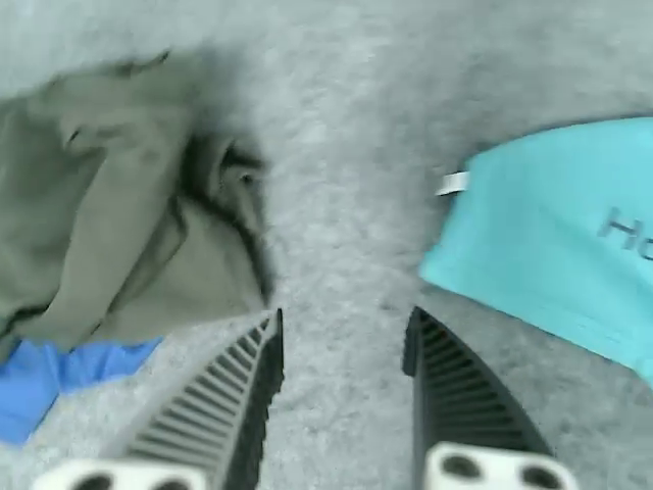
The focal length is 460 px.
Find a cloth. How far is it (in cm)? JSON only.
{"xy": [130, 218], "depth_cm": 20.7}
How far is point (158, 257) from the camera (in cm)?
22.5
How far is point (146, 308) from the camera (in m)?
0.238
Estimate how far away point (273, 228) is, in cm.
24.1
